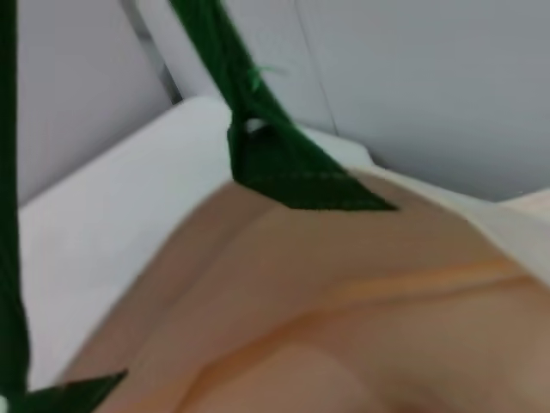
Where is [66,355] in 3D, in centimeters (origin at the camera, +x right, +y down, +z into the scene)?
(-17.9, 12.4, 44.0)

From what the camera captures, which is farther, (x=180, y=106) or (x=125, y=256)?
(x=180, y=106)

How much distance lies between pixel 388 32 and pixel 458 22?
0.066 meters

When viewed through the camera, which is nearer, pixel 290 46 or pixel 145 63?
pixel 290 46

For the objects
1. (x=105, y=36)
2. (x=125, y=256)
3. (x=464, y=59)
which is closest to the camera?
(x=464, y=59)

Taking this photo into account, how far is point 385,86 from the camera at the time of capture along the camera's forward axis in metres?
0.455

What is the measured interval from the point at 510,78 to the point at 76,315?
40.7 centimetres

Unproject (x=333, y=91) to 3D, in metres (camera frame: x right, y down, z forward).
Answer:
(0.052, -0.115, 0.517)

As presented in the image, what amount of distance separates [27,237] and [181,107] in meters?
0.279

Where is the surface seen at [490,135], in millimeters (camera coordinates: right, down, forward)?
(159, -55, 398)

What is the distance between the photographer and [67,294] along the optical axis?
0.511 metres

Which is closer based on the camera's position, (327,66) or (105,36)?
(327,66)

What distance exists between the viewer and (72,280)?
0.527 m

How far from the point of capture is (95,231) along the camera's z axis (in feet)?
1.913

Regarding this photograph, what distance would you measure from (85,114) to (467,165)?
21.64 inches

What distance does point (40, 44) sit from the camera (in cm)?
69.4

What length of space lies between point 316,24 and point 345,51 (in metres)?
0.037

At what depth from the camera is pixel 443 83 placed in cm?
40.3

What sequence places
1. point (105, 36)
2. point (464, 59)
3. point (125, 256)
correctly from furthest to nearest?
point (105, 36) > point (125, 256) > point (464, 59)

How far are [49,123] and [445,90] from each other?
552 mm

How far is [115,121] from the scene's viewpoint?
30.88 inches

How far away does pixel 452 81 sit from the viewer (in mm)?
396

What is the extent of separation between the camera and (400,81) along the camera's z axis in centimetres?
43.8
